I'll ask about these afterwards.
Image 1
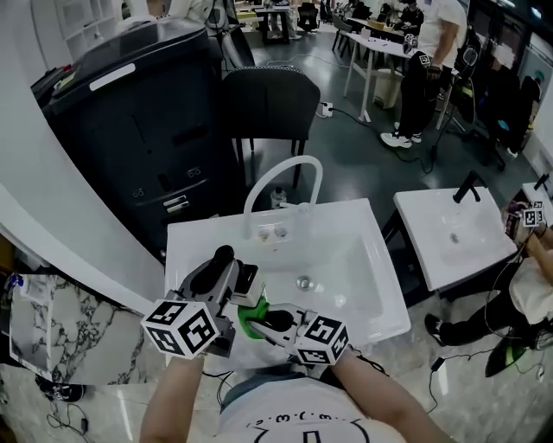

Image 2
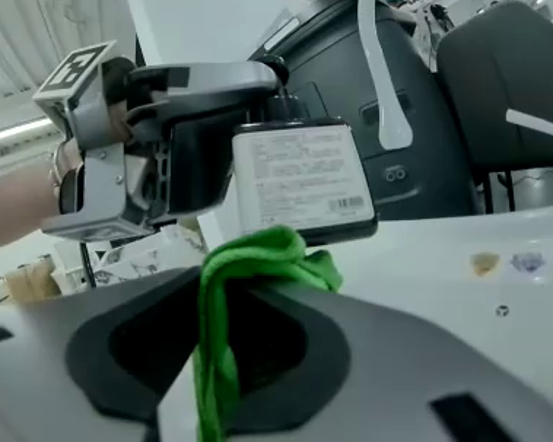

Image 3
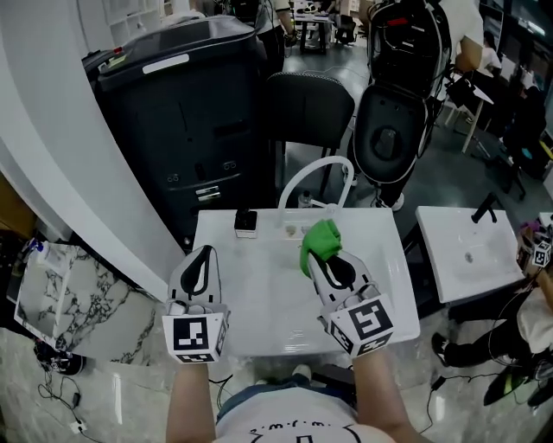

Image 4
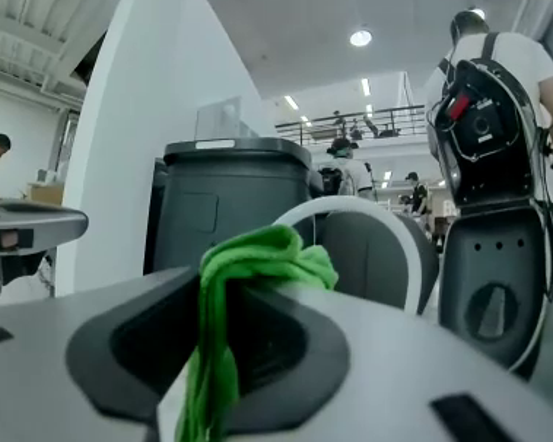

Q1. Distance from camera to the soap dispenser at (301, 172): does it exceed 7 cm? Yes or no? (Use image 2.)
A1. Yes

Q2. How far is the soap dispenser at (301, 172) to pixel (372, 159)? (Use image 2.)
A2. Around 53.2 cm, point to point.

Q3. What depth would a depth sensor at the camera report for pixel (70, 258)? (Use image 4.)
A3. It's 46.4 cm away.

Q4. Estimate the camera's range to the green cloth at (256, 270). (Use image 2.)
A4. Maybe 9.8 cm.

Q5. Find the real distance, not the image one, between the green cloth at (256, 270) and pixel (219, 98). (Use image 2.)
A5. Roughly 10.1 cm.

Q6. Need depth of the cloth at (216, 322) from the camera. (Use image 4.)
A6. It's roughly 10.1 cm from the lens.

